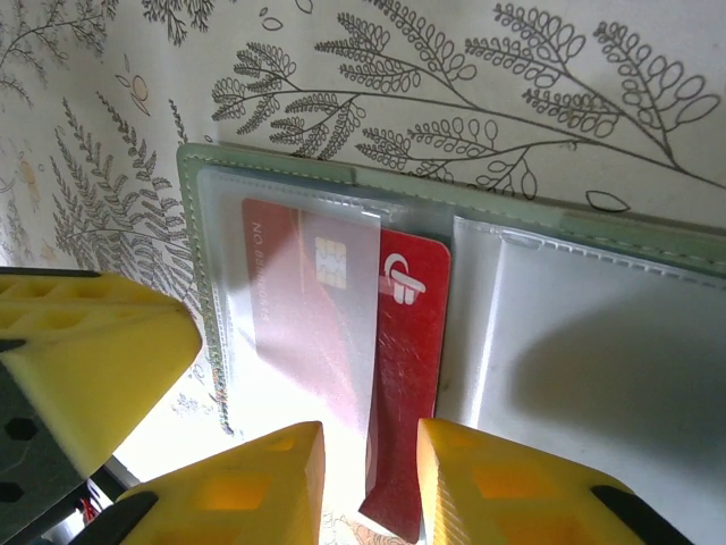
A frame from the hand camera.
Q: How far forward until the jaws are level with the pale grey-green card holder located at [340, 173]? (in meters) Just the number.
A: 0.029
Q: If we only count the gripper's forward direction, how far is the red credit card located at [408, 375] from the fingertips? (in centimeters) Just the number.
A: 0.8
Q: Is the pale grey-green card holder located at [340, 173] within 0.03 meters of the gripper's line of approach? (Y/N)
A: N
